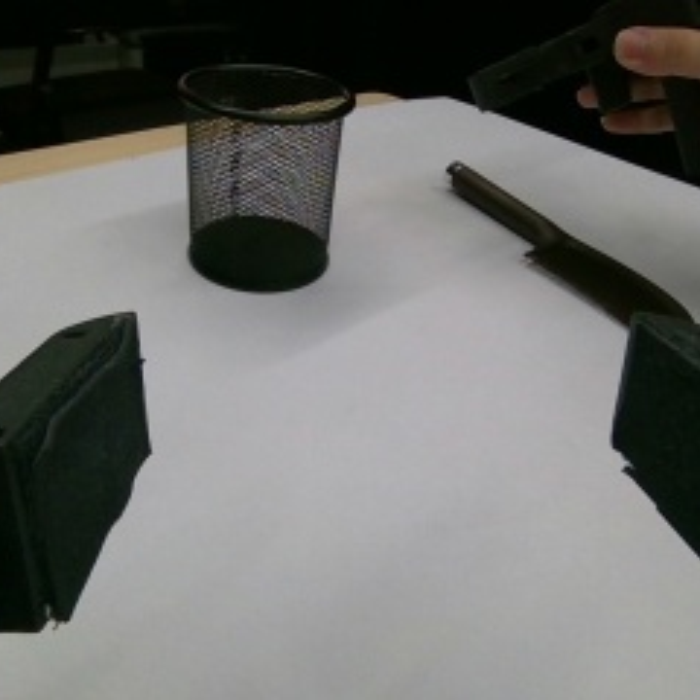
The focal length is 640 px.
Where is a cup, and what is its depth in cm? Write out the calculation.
Location: (240, 226)
Endpoints: (266, 65), (266, 290)
Size in pixels = 290 - 65 = 225 px
True size: about 12.6 cm
Depth = focal length * true size / size in pixels = 640 * 12.6 / 225 = 35.8 cm
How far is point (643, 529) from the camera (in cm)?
24.9
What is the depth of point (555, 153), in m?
0.606
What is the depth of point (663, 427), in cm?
9.4
